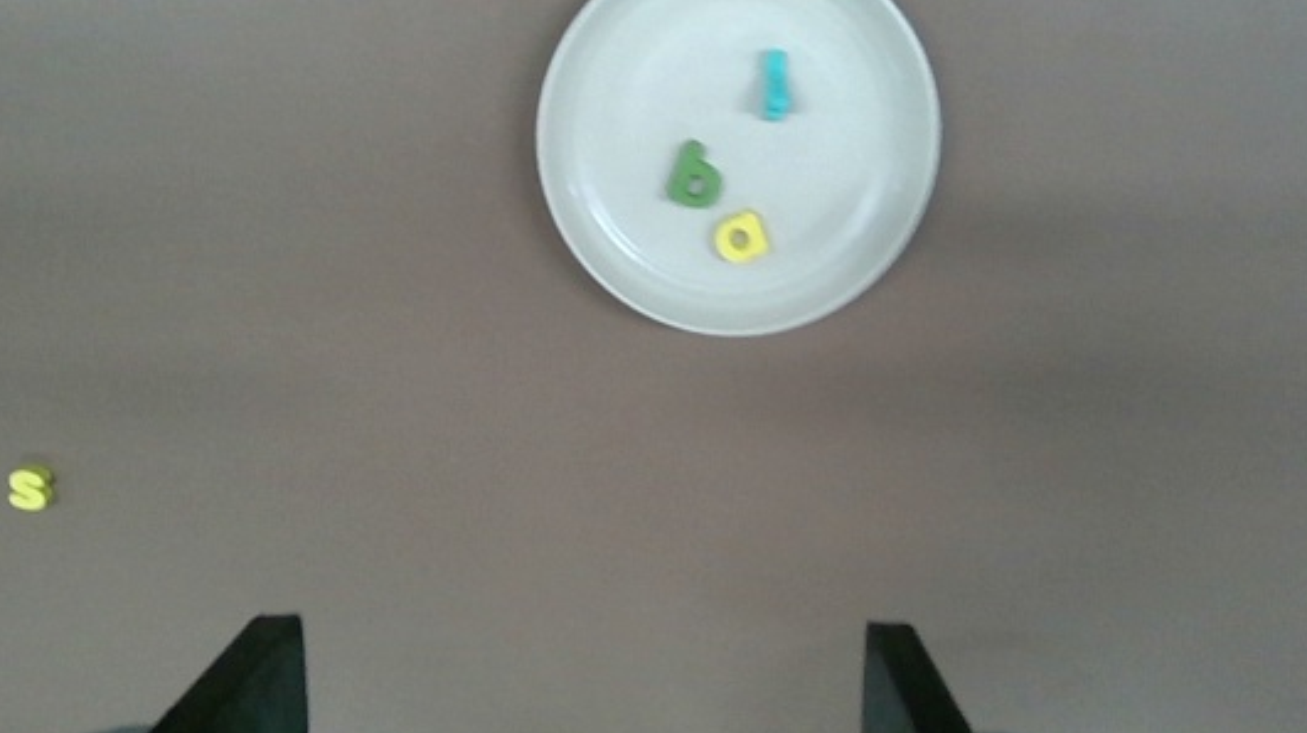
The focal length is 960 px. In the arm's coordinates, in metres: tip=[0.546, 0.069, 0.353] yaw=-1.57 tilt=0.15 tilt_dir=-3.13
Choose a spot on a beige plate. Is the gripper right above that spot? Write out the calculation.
Beige plate: at (601, 232)
Spot straight below the gripper: (627, 234)
Error right in the picture ≈ -0.014 m
Error up in the picture ≈ 0.002 m
Picture right, in the arm's axes = (cos(yaw), sin(yaw)) = (cos(-1.57), sin(-1.57)) = (0.001, -1.000)
Picture up, in the arm's axes = (-sin(yaw), cos(yaw)) = (1.000, 0.001)
Move = error right × picture right + error up × picture up = -0.014 × (0.001, -1.000) + 0.002 × (1.000, 0.001) = (0.002, 0.014) m
Goal = tip + move = (0.546, 0.069) + (0.002, 0.014) = (0.548, 0.083) m
Length of the move = √(0.002² + 0.014²) = 0.014 m
Lined up (within 0.02 m)? 0.014 < 0.02, so yes
